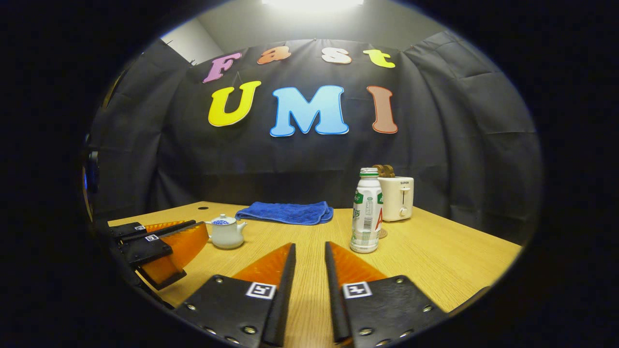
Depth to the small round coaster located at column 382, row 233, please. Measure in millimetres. 369 mm
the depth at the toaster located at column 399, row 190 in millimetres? 445 mm
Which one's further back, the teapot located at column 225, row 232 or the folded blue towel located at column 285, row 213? The folded blue towel
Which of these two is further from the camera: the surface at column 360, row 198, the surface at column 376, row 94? The surface at column 376, row 94
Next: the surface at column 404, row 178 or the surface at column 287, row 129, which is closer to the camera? The surface at column 404, row 178
